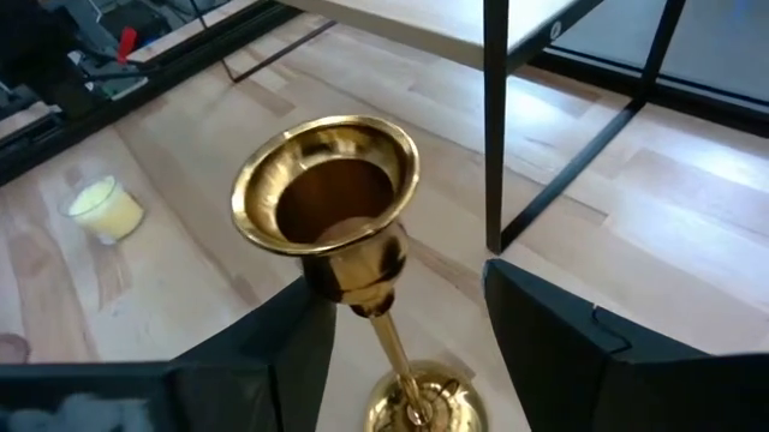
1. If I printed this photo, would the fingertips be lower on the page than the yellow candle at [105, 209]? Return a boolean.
true
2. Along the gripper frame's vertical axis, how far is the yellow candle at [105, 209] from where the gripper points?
2.3 in down
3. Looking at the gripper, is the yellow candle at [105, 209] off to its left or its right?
left
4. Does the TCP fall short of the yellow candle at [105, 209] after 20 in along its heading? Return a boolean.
false
